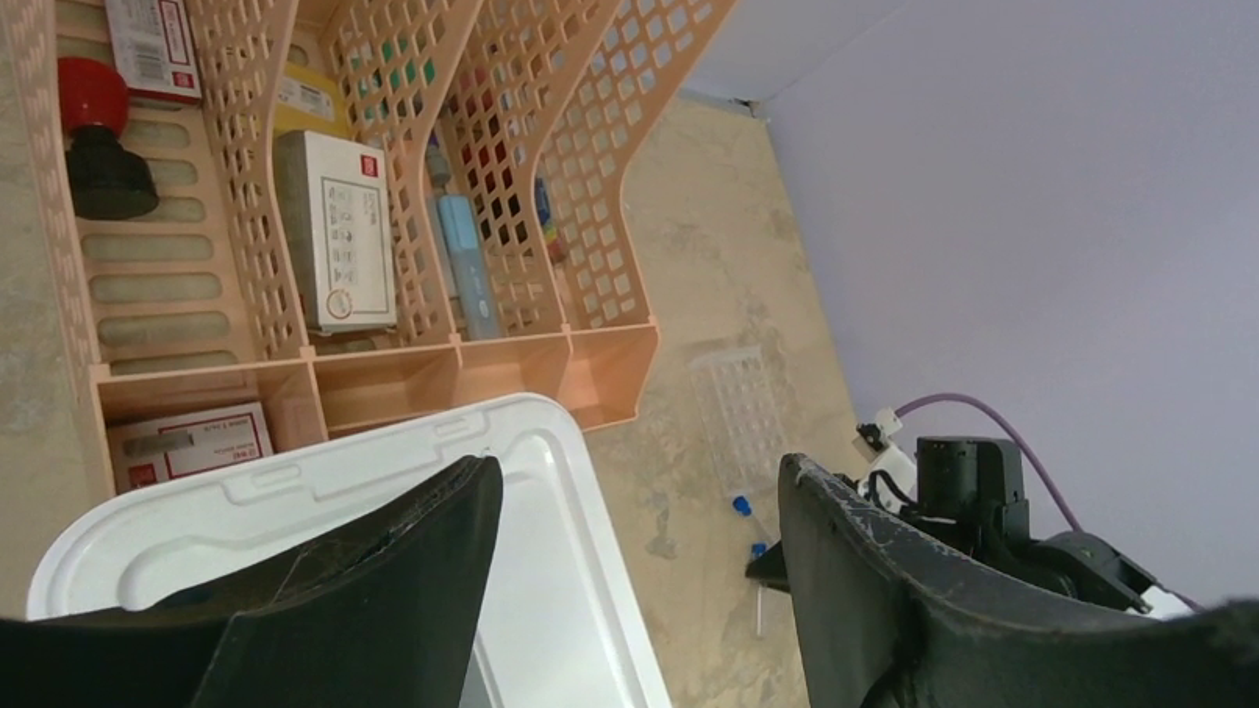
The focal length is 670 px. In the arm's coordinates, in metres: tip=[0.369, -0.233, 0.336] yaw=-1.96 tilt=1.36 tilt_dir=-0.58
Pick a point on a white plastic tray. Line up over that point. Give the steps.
White plastic tray: pixel (563, 663)
Spot straight below the gripper: (268, 593)
Error right in the image ≈ 0.093 m
Error up in the image ≈ -0.034 m
Image right, in the arm's axes = (cos(yaw), sin(yaw)) = (cos(-1.96), sin(-1.96)) = (-0.379, -0.925)
Image up, in the arm's axes = (-sin(yaw), cos(yaw)) = (0.925, -0.379)
Move = error right · image right + error up · image up = 0.093 · (-0.379, -0.925) + (-0.034) · (0.925, -0.379) = (-0.067, -0.073) m
New position = tip + move = (0.369, -0.233) + (-0.067, -0.073) = (0.302, -0.306) m
Distance to move = √((-0.067)² + (-0.073)²) = 0.099 m
Already lined up (within 0.02 m)? 0.099 ≥ 0.02, so no
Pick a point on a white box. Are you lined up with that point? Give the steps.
White box: pixel (328, 169)
Spot straight below the gripper: (268, 593)
Error right in the image ≈ -0.042 m (measured in the arm's xy plane; from this camera angle, the point appears right of the landing spot)
Error up in the image ≈ 0.223 m
Image right, in the arm's axes = (cos(yaw), sin(yaw)) = (cos(-1.96), sin(-1.96)) = (-0.379, -0.925)
Image up, in the arm's axes = (-sin(yaw), cos(yaw)) = (0.925, -0.379)
Move = error right · image right + error up · image up = -0.042 · (-0.379, -0.925) + 0.223 · (0.925, -0.379) = (0.222, -0.046) m
New position = tip + move = (0.369, -0.233) + (0.222, -0.046) = (0.591, -0.279) m
Distance to move = √(0.222² + (-0.046)²) = 0.227 m
Lined up (within 0.02 m)? 0.227 ≥ 0.02, so no
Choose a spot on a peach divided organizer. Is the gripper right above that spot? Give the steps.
Peach divided organizer: pixel (527, 67)
Spot straight below the gripper: (268, 593)
Error right in the image ≈ 0.043 m
Error up in the image ≈ 0.318 m
Image right, in the arm's axes = (cos(yaw), sin(yaw)) = (cos(-1.96), sin(-1.96)) = (-0.379, -0.925)
Image up, in the arm's axes = (-sin(yaw), cos(yaw)) = (0.925, -0.379)
Move = error right · image right + error up · image up = 0.043 · (-0.379, -0.925) + 0.318 · (0.925, -0.379) = (0.278, -0.160) m
New position = tip + move = (0.369, -0.233) + (0.278, -0.160) = (0.647, -0.393) m
Distance to move = √(0.278² + (-0.160)²) = 0.321 m
Lined up (within 0.02 m)? 0.321 ≥ 0.02, so no
